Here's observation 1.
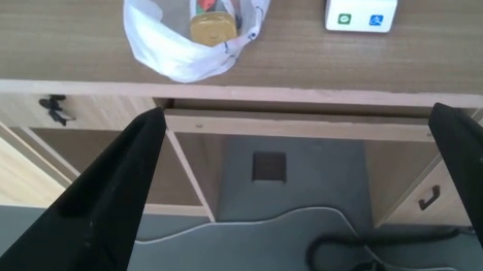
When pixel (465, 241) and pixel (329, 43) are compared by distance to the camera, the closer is pixel (329, 43).
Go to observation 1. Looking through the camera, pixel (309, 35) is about 504 millimetres away.
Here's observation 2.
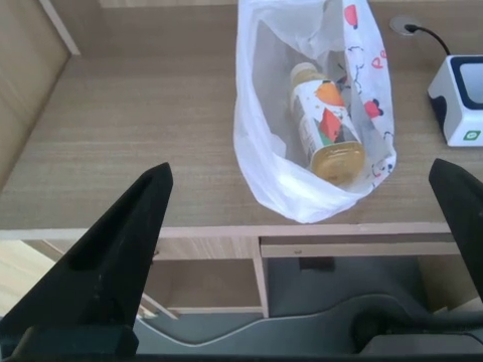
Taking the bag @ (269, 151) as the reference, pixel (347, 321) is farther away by 664 millimetres.
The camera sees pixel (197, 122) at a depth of 490 millimetres.
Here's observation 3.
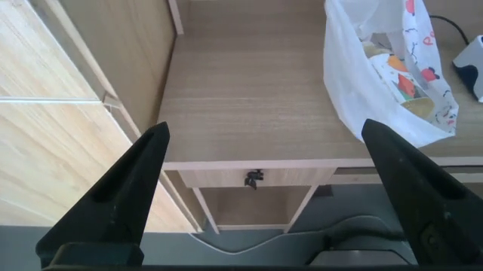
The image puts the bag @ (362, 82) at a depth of 350 millimetres.
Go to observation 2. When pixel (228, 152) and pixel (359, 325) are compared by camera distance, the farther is pixel (359, 325).
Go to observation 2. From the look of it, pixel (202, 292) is 944 millimetres from the camera.
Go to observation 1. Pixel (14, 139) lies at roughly 719 millimetres from the camera.
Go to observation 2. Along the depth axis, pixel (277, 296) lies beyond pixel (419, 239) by 572 millimetres.
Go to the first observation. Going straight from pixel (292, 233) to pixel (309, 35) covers 723 millimetres.
